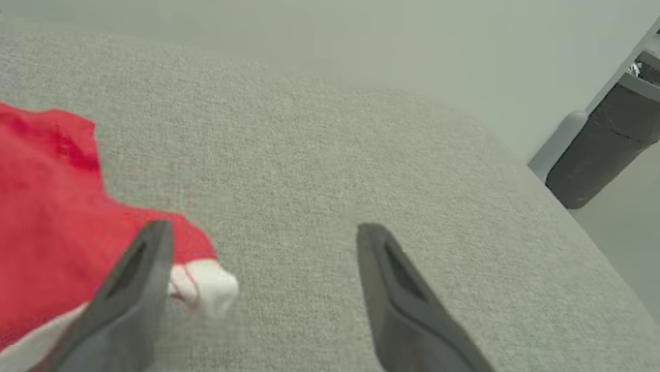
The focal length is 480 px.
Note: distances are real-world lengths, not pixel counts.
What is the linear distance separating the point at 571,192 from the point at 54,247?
3.734 ft

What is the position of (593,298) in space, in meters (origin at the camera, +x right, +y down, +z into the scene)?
(0.144, 0.062, 0.288)

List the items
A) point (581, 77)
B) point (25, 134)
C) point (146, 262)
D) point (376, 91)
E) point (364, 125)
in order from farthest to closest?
point (581, 77) > point (376, 91) > point (364, 125) > point (25, 134) > point (146, 262)

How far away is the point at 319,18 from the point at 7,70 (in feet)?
1.568

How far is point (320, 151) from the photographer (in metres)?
0.288

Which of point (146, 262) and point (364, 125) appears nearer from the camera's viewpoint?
point (146, 262)

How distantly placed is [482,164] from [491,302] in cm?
14.4

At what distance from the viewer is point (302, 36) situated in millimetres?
666

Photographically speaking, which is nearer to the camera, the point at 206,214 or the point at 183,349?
the point at 183,349

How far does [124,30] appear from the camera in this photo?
23.19 inches

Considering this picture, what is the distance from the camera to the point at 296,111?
0.317 m

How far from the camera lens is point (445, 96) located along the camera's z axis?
0.803 m

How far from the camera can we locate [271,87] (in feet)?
1.101

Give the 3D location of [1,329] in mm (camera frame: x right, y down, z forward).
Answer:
(-97, 43, 127)

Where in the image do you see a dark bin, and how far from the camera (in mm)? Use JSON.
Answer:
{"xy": [626, 130], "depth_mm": 973}

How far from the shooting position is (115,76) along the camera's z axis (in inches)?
10.68

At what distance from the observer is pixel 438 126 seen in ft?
1.277

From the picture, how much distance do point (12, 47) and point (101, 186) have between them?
0.136 meters
